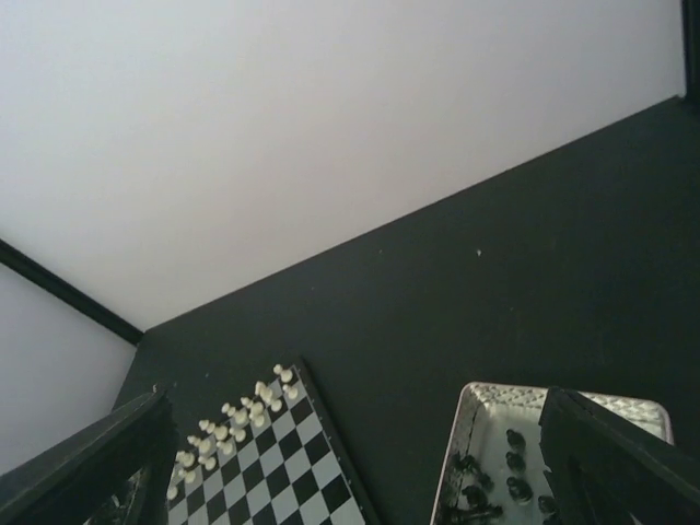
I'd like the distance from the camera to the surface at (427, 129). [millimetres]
Roughly 658 millimetres.

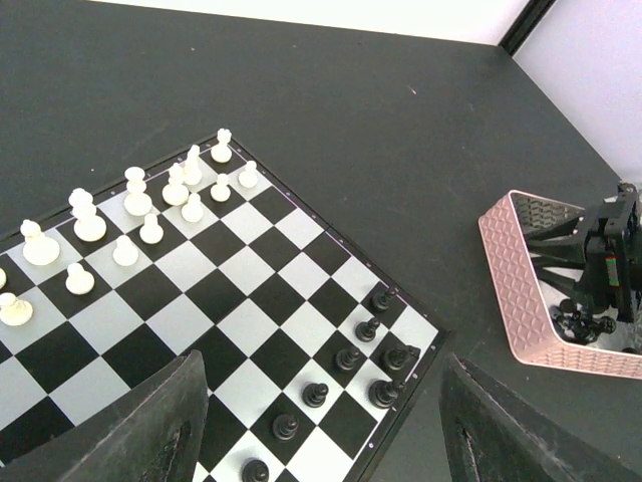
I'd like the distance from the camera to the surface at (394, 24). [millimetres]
Roughly 656 millimetres.

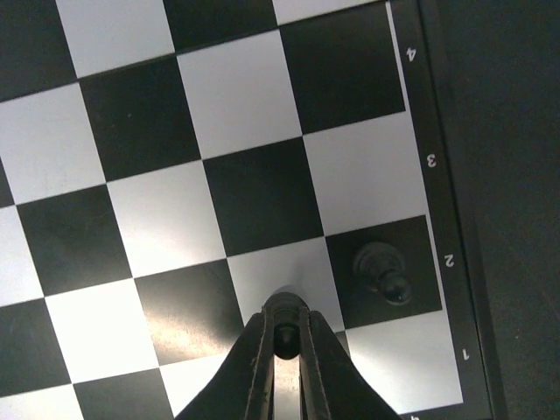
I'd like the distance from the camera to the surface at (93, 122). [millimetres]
Roughly 105 millimetres.

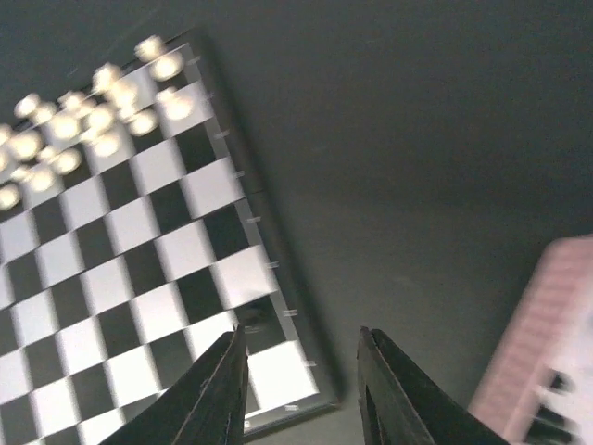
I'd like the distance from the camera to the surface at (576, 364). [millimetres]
Roughly 198 millimetres.

